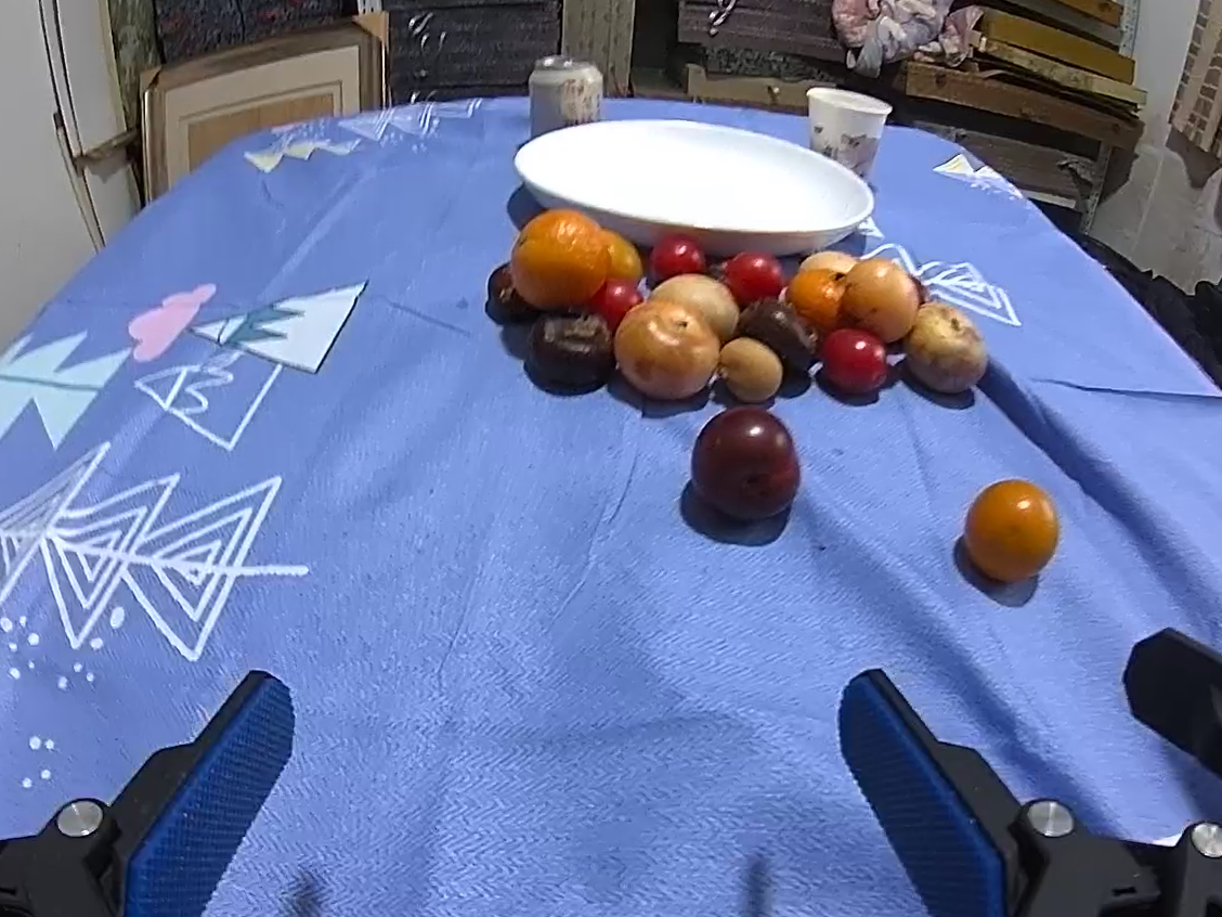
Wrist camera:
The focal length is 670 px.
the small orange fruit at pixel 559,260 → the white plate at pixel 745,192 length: 25 centimetres
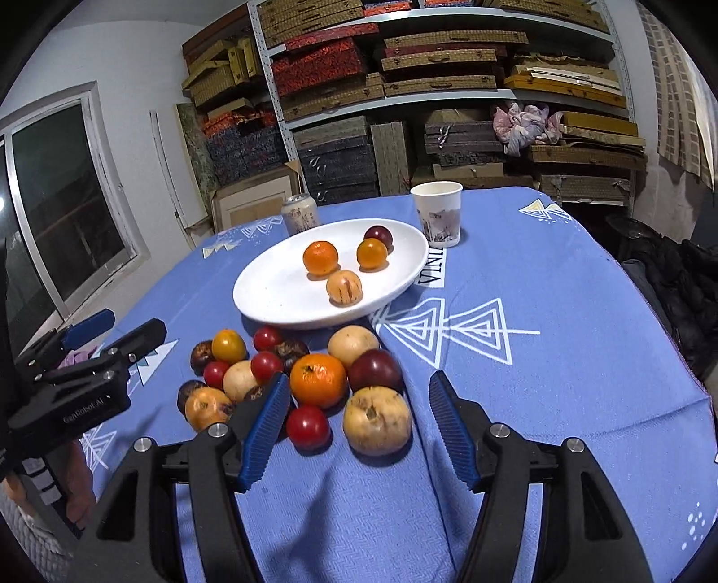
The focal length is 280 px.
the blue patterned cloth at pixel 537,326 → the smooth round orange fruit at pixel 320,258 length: 26 centimetres
